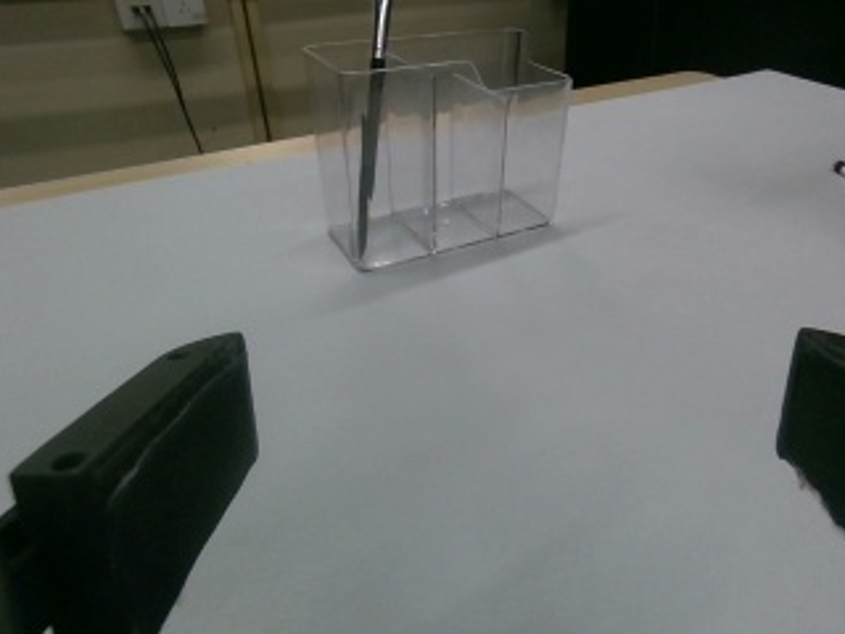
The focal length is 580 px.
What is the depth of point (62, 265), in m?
0.30
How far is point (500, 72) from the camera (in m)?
0.33
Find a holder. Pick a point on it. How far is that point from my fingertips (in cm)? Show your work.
Where the fingertips would meet: pixel (509, 354), depth: about 11.4 cm
Holder: pixel (466, 106), depth: about 27.4 cm
Forward = object depth - fingertip depth = 27.4 - 11.4 = 16.0 cm
Right of the fingertips: about -0.7 cm
Down from the fingertips: about -10.8 cm
Total distance = sqrt(forward^2 + right^2 + down^2) = sqrt(16.0^2 + (-0.7)^2 + (-10.8)^2) = 19.3 cm
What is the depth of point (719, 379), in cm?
24.0
